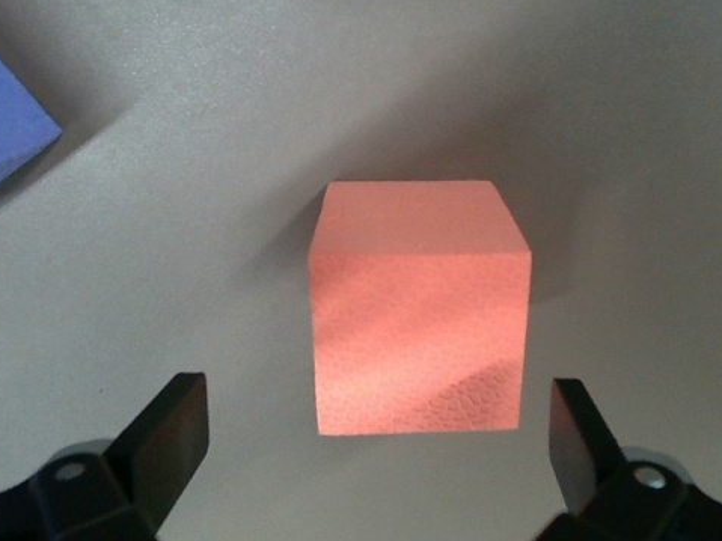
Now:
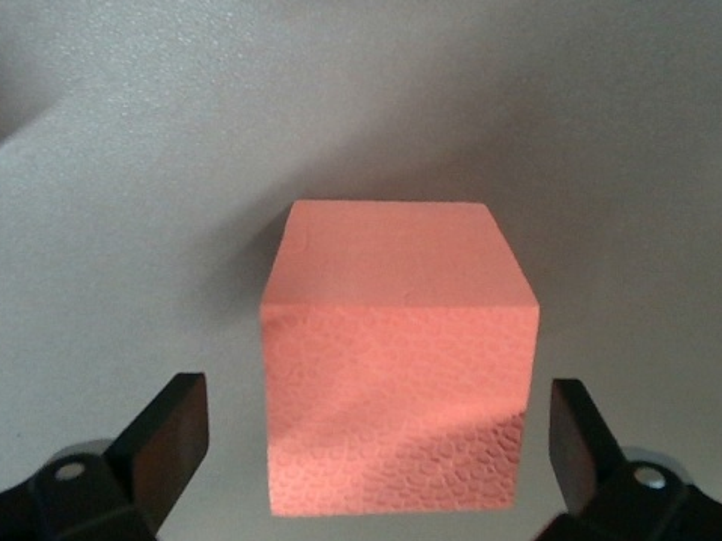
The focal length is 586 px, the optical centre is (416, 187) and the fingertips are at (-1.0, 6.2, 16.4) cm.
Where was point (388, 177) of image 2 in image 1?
[407, 160]
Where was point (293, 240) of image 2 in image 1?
[330, 211]
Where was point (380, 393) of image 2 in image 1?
[405, 328]
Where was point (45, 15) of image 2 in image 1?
[125, 35]
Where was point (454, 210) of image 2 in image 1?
[464, 186]
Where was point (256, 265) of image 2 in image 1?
[298, 240]
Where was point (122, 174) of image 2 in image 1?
[186, 163]
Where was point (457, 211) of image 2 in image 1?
[467, 187]
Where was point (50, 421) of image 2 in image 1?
[127, 378]
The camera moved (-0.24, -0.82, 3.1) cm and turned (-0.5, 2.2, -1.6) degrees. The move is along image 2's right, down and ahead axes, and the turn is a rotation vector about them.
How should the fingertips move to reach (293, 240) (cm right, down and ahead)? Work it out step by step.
Same point in image 1: (330, 211)
Lens distortion: small
With the camera's turn undone = (330, 211) rotated by (0.5, -2.2, 1.6) degrees = (306, 203)
Parallax in y = 203 − 240 = -37 px
Pixels from centre = 203 − 187 = 16 px
Depth = (focal length × move down − pixels from centre × move ahead) / parallax = (586 × (-0.82) − 16 × 3.1) / (-37) = (-480.52 − 49.6) / (-37) = -530.12 / (-37) = 14.3 cm
Right of the camera = (x − centre x) × depth / focal length = (293 − 416) × 14.3 / 586 = -3.0 cm
Down from the camera = (y − centre y) × depth / focal length = (240 − 187) × 14.3 / 586 = 1.3 cm
From the fingertips = (right, down, depth) − fingertips = (-3.0, 1.3, 14.3) − (-1.0, 6.2, 16.4) = (-2.0, -4.9, -2.1) cm
Is that point where the fingertips would close? no
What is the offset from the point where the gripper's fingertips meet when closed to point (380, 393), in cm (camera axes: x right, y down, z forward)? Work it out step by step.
Same point in image 1: (405, 328)
Lens distortion: small
With the camera's turn undone = (405, 328) rotated by (0.5, -2.2, 1.6) degrees = (379, 322)
Parallax in y = 322 − 393 = -71 px
Pixels from centre = 322 − 187 = 135 px
Depth = (focal length × move down − pixels from centre × move ahead) / parallax = (586 × (-0.82) − 135 × 3.1) / (-71) = (-480.52 − 418.5) / (-71) = -899.02 / (-71) = 12.7 cm
Right of the camera = (x − centre x) × depth / focal length = (380 − 416) × 12.7 / 586 = -0.8 cm
Down from the camera = (y − centre y) × depth / focal length = (393 − 187) × 12.7 / 586 = 4.5 cm
From the fingertips = (right, down, depth) − fingertips = (-0.8, 4.5, 12.7) − (-1.0, 6.2, 16.4) = (0.2, -1.7, -3.7) cm
Is that point where the fingertips would close? no
